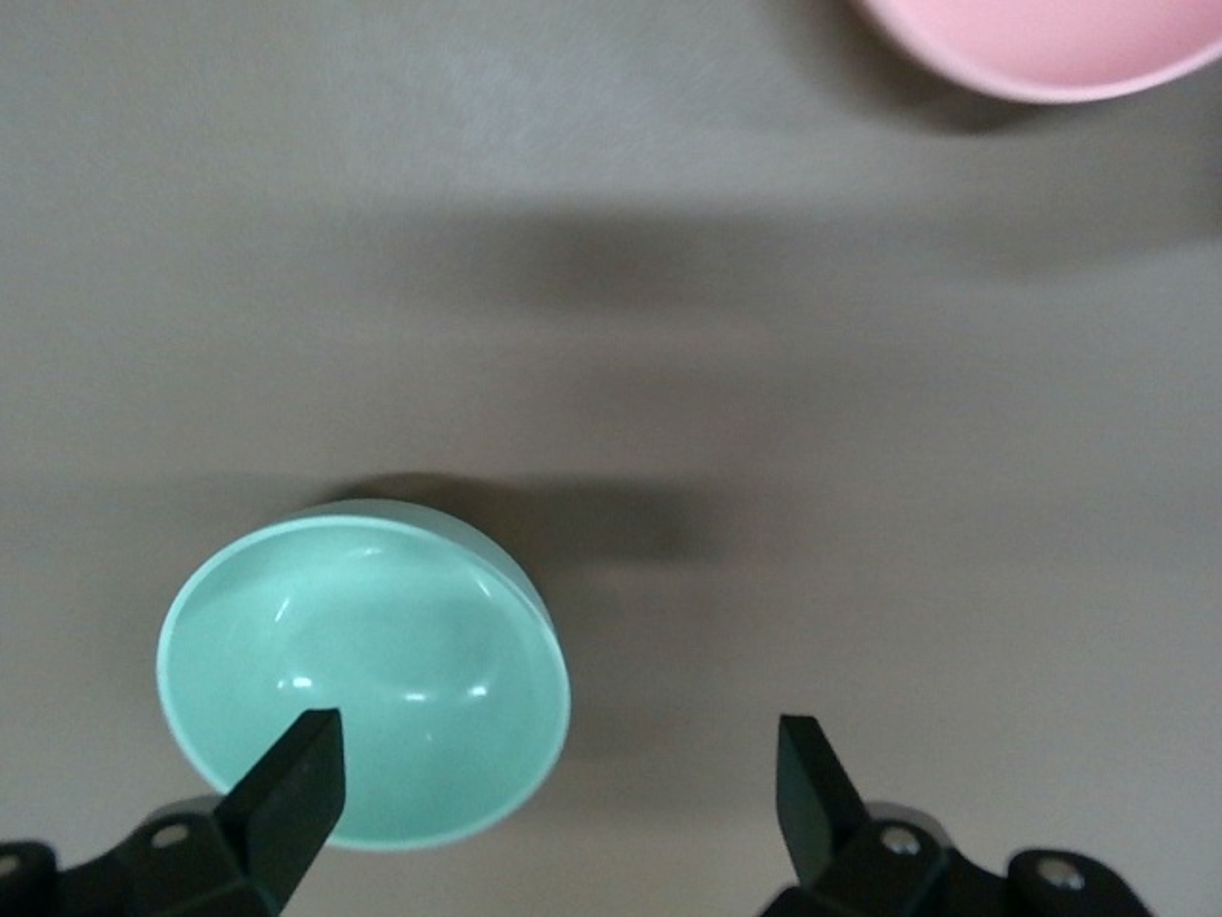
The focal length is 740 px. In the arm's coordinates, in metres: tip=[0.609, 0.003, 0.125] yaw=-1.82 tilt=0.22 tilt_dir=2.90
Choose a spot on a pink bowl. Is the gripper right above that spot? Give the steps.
Pink bowl: at (1012, 48)
Where the gripper would land: (583, 509)
Error right in the image ~ 0.128 m
Error up in the image ~ 0.152 m
Image right, in the arm's axes = (cos(yaw), sin(yaw)) = (cos(-1.82), sin(-1.82)) = (-0.247, -0.969)
Image up, in the arm's axes = (-sin(yaw), cos(yaw)) = (0.969, -0.247)
Move = error right * image right + error up * image up = 0.128 * (-0.247, -0.969) + 0.152 * (0.969, -0.247) = (0.116, -0.162) m
Target = tip + move = (0.609, 0.003) + (0.116, -0.162) = (0.725, -0.159) m
Length of the move = sqrt(0.116**2 + (-0.162)**2) = 0.199 m
Lined up (within 0.02 m)? 0.199 >= 0.02, so no
